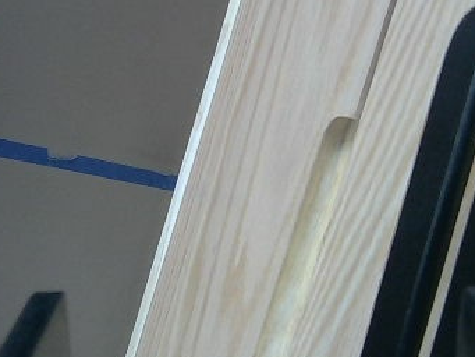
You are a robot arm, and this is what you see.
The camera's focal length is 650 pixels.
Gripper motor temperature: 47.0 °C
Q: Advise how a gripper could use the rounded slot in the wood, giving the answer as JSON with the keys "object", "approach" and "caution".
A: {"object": "rounded slot in the wood", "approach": "insert a fingertip into the slot and pull gently on its edge", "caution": "avoid scraping the bare wood"}
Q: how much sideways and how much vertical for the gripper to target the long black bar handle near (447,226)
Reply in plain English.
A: Shift 43 millimeters right and 22 millimeters up.
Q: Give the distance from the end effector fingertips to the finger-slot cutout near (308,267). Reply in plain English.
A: About 105 millimeters.
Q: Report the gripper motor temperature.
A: 47.0 °C
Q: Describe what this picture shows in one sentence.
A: A close-up, tilted view of pale wooden panels with a rounded slot cut into the wood and a long black bar on the right, beside a grey surface with a strip of blue tape.
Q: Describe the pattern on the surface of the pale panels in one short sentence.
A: The panels have streaky grain lines running along their length.
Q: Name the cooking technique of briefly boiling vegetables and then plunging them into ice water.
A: Blanching
